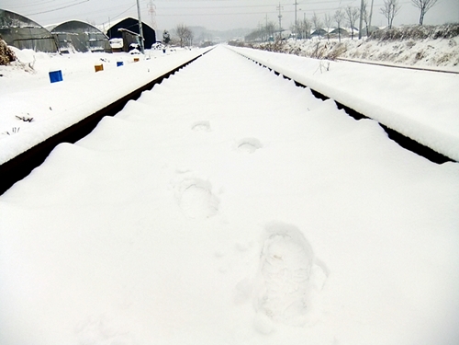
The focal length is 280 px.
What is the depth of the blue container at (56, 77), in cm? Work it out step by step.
Opposite edges: (49, 77), (62, 75)
Actual span ≈ 27.9 cm
Span in pixels = √((62 - 49)² + (77 - 75)²) = 13 px
Distance from the camera = focal length · actual span / span in pixels = 280 · 27.9 / 13 = 600.9 cm
